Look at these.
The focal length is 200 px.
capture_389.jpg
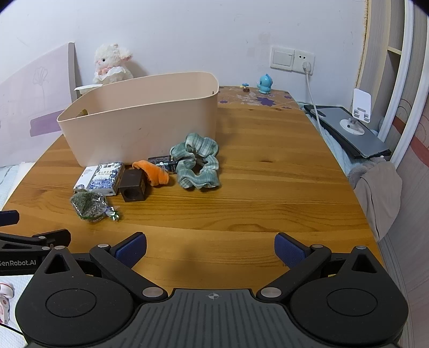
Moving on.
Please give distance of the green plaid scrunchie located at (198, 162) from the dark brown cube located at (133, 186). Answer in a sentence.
The straight-line distance between the green plaid scrunchie located at (198, 162) and the dark brown cube located at (133, 186) is 11.5 cm.
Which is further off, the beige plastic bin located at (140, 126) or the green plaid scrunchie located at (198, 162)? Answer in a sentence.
Between the beige plastic bin located at (140, 126) and the green plaid scrunchie located at (198, 162), the greater distance from the camera belongs to the green plaid scrunchie.
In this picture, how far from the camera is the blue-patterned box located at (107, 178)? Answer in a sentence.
The blue-patterned box located at (107, 178) is at a depth of 29.3 cm.
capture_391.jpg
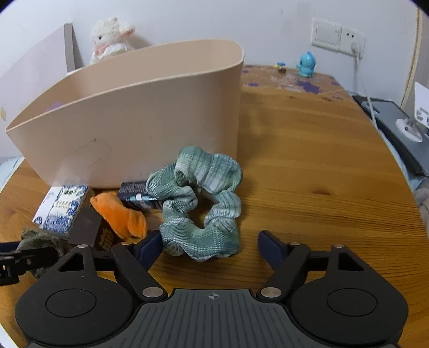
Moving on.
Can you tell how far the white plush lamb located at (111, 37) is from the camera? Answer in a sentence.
The white plush lamb located at (111, 37) has a depth from the camera of 38.8 cm.
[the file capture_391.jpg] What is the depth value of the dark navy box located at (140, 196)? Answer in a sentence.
The range from the camera to the dark navy box located at (140, 196) is 17.7 cm.
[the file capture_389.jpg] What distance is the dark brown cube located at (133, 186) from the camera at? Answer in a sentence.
The distance from the camera to the dark brown cube located at (133, 186) is 26.7 cm.
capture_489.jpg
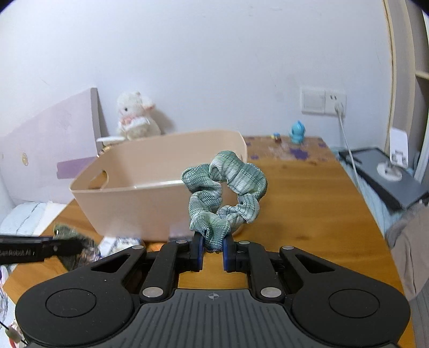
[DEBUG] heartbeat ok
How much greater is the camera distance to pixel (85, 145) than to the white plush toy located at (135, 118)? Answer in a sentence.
From the camera, pixel (85, 145) is more distant than the white plush toy located at (135, 118) by 11.2 cm.
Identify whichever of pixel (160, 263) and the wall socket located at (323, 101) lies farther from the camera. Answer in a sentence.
Given pixel (160, 263) and the wall socket located at (323, 101), the farther one from the lens is the wall socket located at (323, 101).
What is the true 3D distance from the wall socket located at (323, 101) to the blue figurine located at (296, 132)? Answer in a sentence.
From the wall socket located at (323, 101) to the blue figurine located at (296, 132) it is 16.8 cm.
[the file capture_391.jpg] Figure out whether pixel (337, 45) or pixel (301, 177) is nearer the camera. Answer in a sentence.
Of pixel (301, 177) and pixel (337, 45), the one in front from the camera's view is pixel (301, 177).
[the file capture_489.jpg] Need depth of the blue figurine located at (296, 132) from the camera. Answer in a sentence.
The blue figurine located at (296, 132) appears at a camera distance of 58.3 cm.
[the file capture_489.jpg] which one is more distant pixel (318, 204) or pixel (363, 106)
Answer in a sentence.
Ranking pixel (318, 204) and pixel (363, 106) by depth, the farther comes out as pixel (363, 106).
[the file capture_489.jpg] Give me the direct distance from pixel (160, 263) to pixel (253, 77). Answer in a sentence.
In the real scene, pixel (160, 263) and pixel (253, 77) are separated by 66.3 cm, point to point.
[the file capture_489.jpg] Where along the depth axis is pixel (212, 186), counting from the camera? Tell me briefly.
The distance between the lens and pixel (212, 186) is 13.5 cm.
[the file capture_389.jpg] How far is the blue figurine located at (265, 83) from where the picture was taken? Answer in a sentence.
The camera's distance to the blue figurine located at (265, 83) comes out to 60.7 cm.
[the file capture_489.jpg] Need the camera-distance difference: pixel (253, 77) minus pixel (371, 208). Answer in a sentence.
From the viewpoint, pixel (253, 77) is farther than pixel (371, 208) by approximately 17.7 cm.
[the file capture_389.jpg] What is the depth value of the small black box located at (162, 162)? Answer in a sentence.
In camera coordinates, the small black box located at (162, 162) has a depth of 31.6 cm.
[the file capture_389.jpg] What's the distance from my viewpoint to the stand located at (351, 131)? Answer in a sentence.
The image puts the stand located at (351, 131) at a depth of 53.8 cm.
